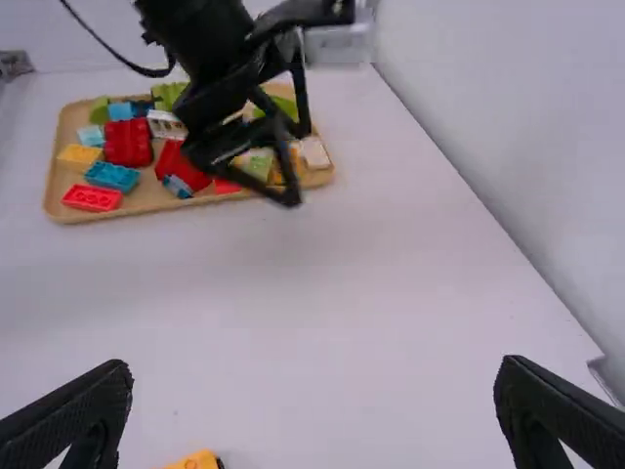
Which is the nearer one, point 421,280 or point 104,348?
point 104,348

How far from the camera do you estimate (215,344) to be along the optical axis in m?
0.384

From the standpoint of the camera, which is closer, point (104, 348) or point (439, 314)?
point (104, 348)

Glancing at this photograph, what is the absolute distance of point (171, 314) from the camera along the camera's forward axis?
40.1cm

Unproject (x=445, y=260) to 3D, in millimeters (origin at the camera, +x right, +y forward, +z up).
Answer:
(165, 479, -27)

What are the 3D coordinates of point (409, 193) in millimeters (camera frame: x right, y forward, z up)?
(138, 551, 65)

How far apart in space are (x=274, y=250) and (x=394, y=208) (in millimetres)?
179

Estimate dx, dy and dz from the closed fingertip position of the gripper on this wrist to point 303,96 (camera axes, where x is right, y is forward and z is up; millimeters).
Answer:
(-10, 229, 156)

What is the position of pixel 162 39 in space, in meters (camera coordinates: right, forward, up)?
(-0.093, 0.233, 0.122)

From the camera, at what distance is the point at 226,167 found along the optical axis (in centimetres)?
25.4

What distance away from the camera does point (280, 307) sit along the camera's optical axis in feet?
1.368

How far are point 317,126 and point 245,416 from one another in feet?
1.515

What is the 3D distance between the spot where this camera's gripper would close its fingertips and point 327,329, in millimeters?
317

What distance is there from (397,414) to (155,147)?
47.9 centimetres

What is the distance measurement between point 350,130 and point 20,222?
1.586ft

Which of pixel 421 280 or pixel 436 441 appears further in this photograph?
pixel 421 280

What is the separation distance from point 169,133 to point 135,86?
0.184m

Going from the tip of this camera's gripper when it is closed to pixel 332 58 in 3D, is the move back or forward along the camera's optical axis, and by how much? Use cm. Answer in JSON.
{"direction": "forward", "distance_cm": 14.2}

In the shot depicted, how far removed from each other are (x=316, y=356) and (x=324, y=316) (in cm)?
4.6

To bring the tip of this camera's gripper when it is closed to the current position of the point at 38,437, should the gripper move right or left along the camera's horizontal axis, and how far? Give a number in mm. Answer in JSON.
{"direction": "left", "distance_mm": 48}

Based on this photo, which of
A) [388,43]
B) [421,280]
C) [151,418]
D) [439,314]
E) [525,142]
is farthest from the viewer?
[388,43]

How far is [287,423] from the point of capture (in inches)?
13.50

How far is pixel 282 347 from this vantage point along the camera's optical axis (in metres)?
0.388

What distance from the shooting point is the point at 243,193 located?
0.509m

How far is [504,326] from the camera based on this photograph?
0.425 meters

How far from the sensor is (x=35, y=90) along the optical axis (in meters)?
0.640

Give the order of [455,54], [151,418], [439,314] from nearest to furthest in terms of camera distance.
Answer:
[151,418], [439,314], [455,54]
